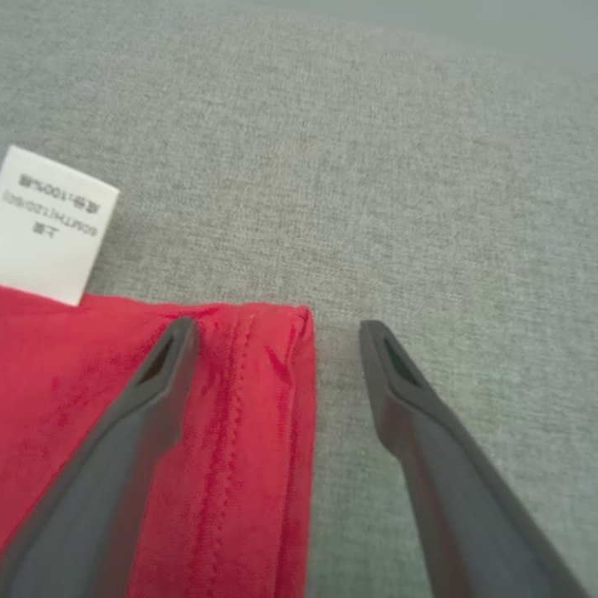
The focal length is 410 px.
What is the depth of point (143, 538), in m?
0.083
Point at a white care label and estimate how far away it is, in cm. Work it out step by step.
Location: (32, 254)
Endpoints: (19, 289), (65, 166)
Span in the image = √((65 − 19)² + (289 − 166)²) = 131 px
True span ≈ 3.2 cm
Depth = focal length × true span ÷ span in the image = 410 × 3.2 ÷ 131 = 10.0 cm
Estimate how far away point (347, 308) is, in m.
0.113
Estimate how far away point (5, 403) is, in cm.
9.1
